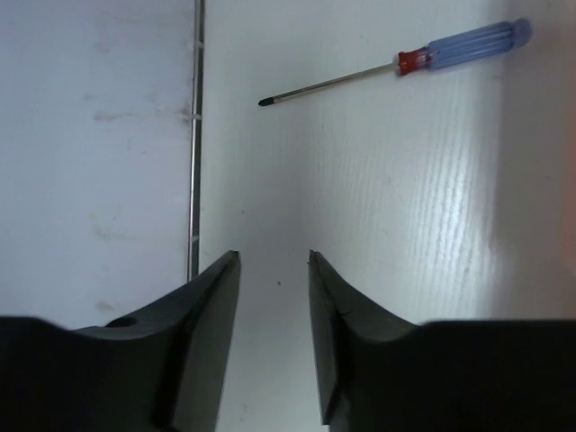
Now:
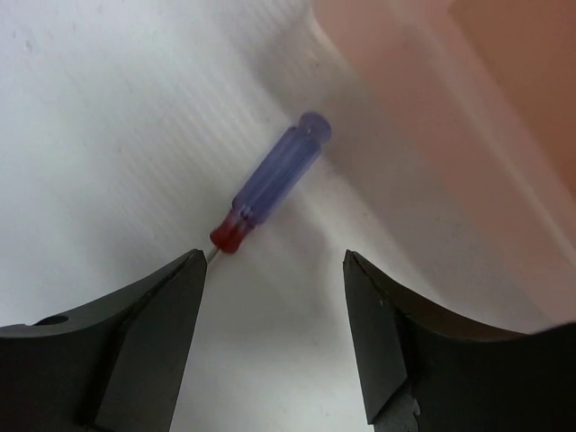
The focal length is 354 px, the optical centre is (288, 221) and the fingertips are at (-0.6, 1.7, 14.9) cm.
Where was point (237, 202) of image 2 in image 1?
[432, 45]
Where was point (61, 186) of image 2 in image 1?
out of view
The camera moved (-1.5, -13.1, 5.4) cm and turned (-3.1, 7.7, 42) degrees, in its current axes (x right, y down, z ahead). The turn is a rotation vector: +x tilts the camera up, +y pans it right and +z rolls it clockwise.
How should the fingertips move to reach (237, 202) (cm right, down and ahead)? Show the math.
Match in image 1: (432, 45)
Lens distortion: small
Corrected for the turn = (432, 45) rotated by (3.1, -7.7, -42) degrees = (226, -11)
Shift in y = -11 − 202 = -213 px
Pixels from centre = -11 − 221 = -232 px
Depth = (focal length × move down − pixels from centre × move ahead) / shift = (354 × (-13.1) − (-232) × 5.4) / (-213) = (-4637.4 − (-1252.8)) / (-213) = -3384.6 / (-213) = 15.9 cm
Right of the camera = (x − centre x) × depth / focal length = (237 − 288) × 15.9 / 354 = -2.3 cm
Down from the camera = (y − centre y) × depth / focal length = (202 − 221) × 15.9 / 354 = -0.9 cm
From the fingertips = (right, down, depth) − fingertips = (-2.3, -0.9, 15.9) − (-0.6, 1.7, 14.9) = (-1.7, -2.6, 1.0) cm
Is that point where the fingertips would close? no
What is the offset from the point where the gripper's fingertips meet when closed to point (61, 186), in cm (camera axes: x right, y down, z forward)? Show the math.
Match in image 1: out of view, so can't triangulate
Estimated depth ≈ 16.4 cm
Right of the camera ≈ -10.7 cm
Down from the camera ≈ -1.6 cm
From the fingertips = (right, down, depth) − fingertips = (-10.7, -1.6, 16.4) − (-0.6, 1.7, 14.9) = (-10.1, -3.3, 1.5) cm
Is that point where the fingertips would close? no
